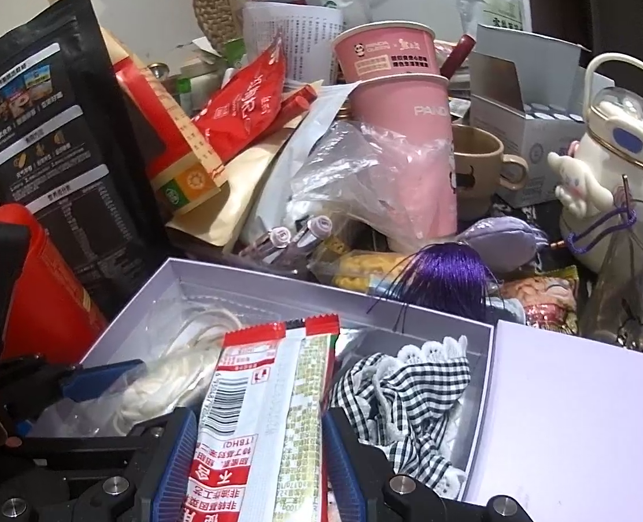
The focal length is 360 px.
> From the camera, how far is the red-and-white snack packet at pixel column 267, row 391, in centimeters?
About 12.2 cm.
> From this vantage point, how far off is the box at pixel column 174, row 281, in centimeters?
About 25.1 cm.
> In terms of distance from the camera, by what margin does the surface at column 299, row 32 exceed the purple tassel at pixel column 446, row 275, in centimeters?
About 12.4 cm.
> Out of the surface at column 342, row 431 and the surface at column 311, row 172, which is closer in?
The surface at column 342, row 431.
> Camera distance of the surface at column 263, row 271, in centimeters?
About 22.9 cm.
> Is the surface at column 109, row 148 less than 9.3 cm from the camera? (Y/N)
N.
